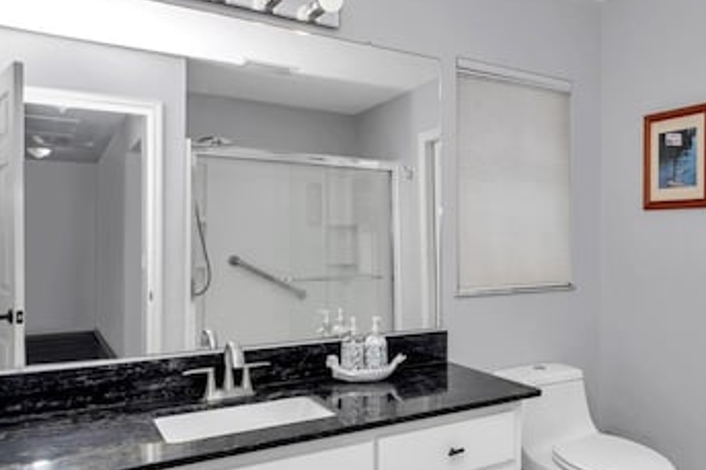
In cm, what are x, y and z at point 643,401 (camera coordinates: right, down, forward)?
(130, 75, 262)

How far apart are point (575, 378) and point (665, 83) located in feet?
4.40

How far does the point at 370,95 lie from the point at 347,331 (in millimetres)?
884

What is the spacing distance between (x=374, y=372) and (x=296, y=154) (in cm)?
81

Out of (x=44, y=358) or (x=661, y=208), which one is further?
(x=661, y=208)

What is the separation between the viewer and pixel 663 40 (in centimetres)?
255

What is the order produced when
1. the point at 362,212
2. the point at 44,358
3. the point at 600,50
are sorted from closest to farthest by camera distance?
the point at 44,358 < the point at 362,212 < the point at 600,50

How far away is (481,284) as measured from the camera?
263 cm

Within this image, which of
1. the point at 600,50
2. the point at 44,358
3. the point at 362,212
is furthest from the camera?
the point at 600,50

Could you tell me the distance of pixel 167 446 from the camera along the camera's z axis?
5.25 feet

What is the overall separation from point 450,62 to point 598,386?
1.65m

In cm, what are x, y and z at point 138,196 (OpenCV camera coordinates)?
(-63, -12, 208)

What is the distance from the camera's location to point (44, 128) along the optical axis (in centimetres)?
198

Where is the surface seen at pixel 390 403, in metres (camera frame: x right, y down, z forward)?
(0.12, 0.51, 1.92)

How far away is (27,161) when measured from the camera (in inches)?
76.3

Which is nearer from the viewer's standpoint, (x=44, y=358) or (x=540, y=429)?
(x=44, y=358)

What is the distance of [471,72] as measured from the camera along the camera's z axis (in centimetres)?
259

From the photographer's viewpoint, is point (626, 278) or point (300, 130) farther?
point (626, 278)

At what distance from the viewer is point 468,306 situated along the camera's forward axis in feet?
8.47

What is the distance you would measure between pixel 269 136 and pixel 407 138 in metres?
0.53

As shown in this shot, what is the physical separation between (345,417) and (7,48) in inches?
54.7

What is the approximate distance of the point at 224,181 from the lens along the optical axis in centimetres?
219

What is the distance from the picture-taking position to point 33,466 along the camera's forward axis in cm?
151
